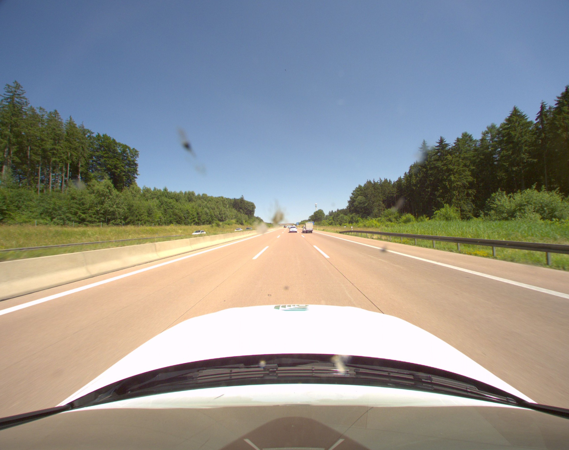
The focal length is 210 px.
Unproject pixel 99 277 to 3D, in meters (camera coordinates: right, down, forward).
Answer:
(-5.89, 1.64, 6.64)

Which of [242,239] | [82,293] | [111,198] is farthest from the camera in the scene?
[111,198]

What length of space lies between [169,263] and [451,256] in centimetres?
1226

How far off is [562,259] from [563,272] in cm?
309

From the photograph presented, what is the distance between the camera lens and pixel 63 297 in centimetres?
474

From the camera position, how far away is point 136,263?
8738mm

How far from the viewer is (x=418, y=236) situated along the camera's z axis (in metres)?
15.2

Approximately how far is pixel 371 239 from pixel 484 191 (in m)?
59.9

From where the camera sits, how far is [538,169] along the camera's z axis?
45.9 meters

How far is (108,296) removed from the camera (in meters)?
4.72

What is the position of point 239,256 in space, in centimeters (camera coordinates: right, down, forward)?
(-250, 161, 1076)

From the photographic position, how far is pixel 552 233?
10547mm

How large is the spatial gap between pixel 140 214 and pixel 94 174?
41.9 metres

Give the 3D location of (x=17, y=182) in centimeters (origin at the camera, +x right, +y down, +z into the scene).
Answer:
(-5214, -789, 4099)

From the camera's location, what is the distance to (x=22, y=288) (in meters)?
5.05

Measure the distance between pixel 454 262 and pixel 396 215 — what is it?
73.3 metres

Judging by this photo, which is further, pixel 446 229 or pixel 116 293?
pixel 446 229

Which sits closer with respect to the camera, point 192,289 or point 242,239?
point 192,289

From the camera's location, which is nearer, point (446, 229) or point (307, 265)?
point (307, 265)

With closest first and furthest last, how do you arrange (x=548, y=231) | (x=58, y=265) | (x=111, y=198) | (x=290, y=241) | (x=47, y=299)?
(x=47, y=299) → (x=58, y=265) → (x=548, y=231) → (x=290, y=241) → (x=111, y=198)

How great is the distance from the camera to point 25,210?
33976mm

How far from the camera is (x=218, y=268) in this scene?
24.8 ft

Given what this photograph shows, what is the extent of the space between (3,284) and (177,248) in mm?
7277
